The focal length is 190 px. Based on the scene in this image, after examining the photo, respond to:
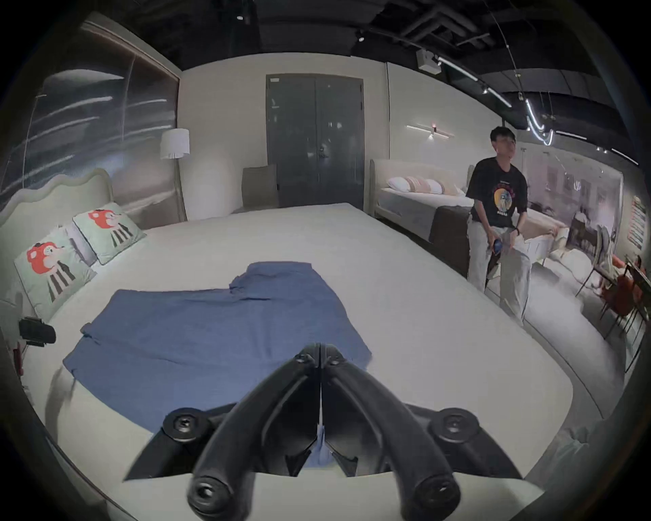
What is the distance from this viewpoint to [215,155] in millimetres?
2163

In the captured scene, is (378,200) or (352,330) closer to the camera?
(352,330)

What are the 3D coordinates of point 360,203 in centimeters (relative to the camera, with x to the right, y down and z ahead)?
(56.4, -93.4, 299.1)

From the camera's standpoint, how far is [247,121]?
6.791ft

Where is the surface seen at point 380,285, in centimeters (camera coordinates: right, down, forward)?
(12.3, 5.4, 41.9)

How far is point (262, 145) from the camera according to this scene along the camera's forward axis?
7.474 feet

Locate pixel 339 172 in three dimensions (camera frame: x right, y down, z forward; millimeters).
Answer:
(210, -1339, 2701)

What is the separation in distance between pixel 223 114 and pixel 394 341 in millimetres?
3141

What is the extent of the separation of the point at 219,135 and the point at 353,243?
2708mm

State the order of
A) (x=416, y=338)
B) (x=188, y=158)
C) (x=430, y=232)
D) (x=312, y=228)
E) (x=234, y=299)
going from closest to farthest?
(x=416, y=338) → (x=234, y=299) → (x=312, y=228) → (x=430, y=232) → (x=188, y=158)

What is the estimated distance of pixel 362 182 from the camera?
9.292ft

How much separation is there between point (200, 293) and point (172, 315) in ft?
0.288

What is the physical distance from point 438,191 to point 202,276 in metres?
3.027

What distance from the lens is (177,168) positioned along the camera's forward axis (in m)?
2.016

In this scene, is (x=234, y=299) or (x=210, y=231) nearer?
(x=234, y=299)

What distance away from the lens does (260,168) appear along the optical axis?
1734 mm

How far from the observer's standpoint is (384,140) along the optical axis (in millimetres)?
2572

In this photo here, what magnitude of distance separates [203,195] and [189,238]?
213.8cm

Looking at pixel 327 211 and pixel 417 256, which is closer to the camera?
pixel 417 256

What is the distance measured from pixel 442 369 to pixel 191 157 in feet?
10.666

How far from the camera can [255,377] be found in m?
0.220

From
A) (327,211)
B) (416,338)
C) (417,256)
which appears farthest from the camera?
(327,211)

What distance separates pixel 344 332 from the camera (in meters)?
0.294
